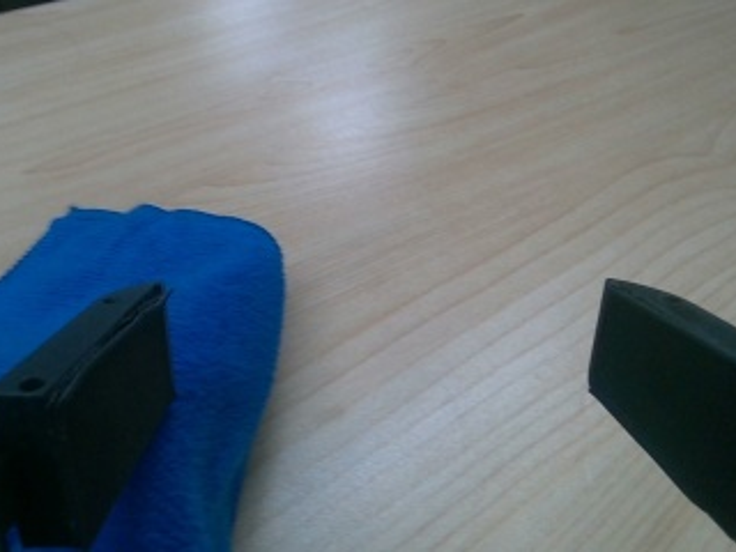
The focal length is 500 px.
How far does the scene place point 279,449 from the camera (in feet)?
0.506

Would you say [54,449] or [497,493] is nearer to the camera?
[54,449]

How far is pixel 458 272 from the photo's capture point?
20.5cm

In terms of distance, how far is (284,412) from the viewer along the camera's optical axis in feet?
0.530

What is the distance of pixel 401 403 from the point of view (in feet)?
0.549

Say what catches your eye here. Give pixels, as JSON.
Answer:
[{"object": "fabric", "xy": [47, 334]}]

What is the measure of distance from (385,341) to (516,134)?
0.481ft

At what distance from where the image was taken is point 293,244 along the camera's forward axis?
20.7 cm

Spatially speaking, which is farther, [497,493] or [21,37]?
[21,37]

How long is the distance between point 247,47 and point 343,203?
0.502 feet

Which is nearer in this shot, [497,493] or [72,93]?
[497,493]

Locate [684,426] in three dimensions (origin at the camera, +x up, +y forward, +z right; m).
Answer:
(-0.023, 0.079, 0.047)

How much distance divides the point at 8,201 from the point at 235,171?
0.103m

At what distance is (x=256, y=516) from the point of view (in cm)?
14.2

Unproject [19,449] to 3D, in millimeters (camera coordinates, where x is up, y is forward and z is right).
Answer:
(-22, 59, -44)

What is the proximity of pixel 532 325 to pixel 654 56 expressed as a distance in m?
0.238

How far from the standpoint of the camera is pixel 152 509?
0.090m

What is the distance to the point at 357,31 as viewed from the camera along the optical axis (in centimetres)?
32.7
